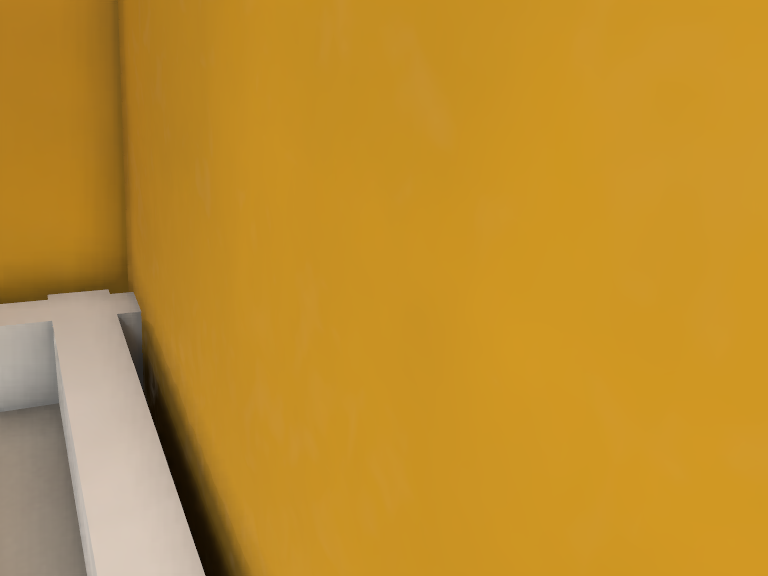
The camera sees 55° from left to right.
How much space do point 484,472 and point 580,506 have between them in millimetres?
32

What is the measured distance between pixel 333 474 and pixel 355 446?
0.026 metres

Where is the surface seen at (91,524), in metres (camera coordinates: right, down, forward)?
(-0.160, 0.129, 0.400)

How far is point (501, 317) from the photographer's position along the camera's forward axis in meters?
0.157

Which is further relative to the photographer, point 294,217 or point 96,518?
point 96,518

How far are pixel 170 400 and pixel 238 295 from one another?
8.97 inches

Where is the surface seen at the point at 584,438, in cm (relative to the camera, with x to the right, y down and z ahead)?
(3.8, 2.8, 13.7)

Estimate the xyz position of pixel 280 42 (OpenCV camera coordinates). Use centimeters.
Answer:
(-3.7, -8.8, 26.2)

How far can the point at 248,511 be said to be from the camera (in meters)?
0.365

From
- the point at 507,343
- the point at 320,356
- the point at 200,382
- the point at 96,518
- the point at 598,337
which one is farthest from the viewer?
the point at 200,382

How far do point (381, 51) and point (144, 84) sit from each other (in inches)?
14.48

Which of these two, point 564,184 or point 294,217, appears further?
point 294,217

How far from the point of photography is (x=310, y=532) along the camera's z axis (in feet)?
0.928

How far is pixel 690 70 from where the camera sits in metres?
0.108

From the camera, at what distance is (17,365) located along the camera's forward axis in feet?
1.965

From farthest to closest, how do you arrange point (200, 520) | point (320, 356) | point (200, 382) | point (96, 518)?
1. point (200, 520)
2. point (200, 382)
3. point (96, 518)
4. point (320, 356)

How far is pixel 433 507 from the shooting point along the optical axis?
0.192 meters

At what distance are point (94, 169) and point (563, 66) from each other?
574mm

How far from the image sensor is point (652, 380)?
0.396 feet

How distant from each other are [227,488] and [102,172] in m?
0.350

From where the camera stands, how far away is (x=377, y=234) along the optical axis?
8.13 inches

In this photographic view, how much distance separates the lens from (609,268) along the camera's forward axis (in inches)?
5.00
